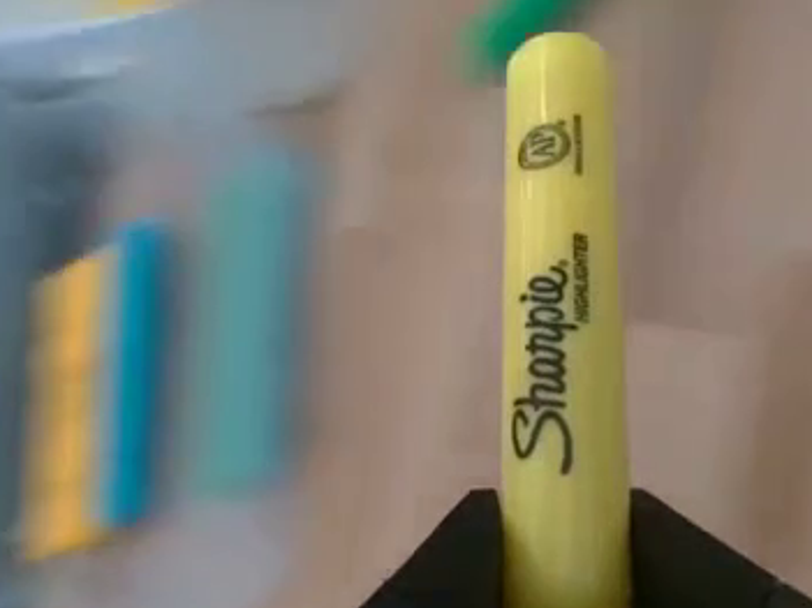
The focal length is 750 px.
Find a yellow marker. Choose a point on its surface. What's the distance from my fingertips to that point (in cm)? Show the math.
Where the fingertips would meet: pixel (564, 530), depth ≈ 11.0 cm
Yellow marker: pixel (58, 530), depth ≈ 30.3 cm
Forward = object depth - fingertip depth = 30.3 - 11.0 = 19.3 cm
Right of the fingertips ≈ -18.7 cm
Down from the fingertips ≈ 3.4 cm
Distance = √(forward² + right² + down²) = √(19.3² + (-18.7)² + 3.4²) = 27.1 cm
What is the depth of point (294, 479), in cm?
27.4
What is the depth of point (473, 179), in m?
0.250
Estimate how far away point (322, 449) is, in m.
0.269
